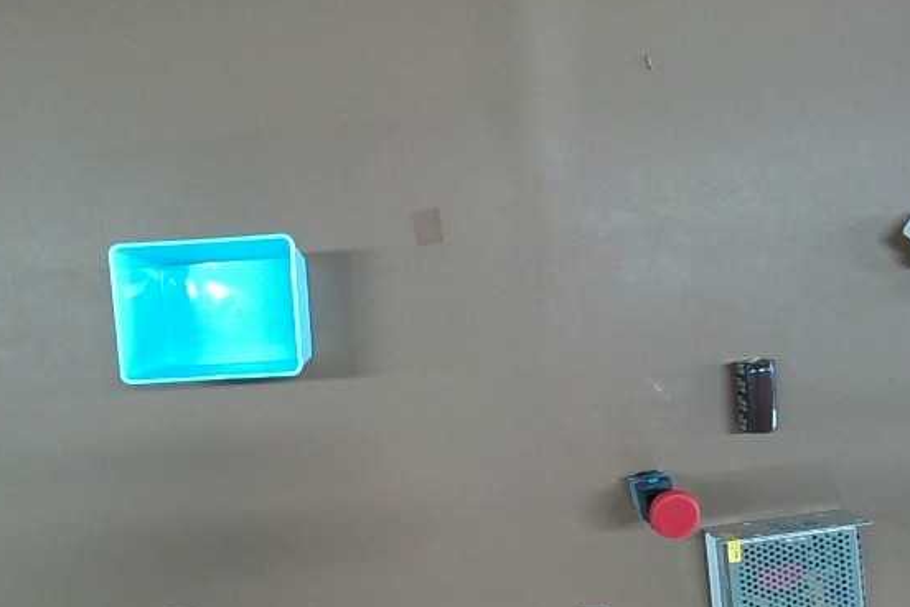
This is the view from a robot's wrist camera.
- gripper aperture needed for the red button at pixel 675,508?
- 3.9 cm
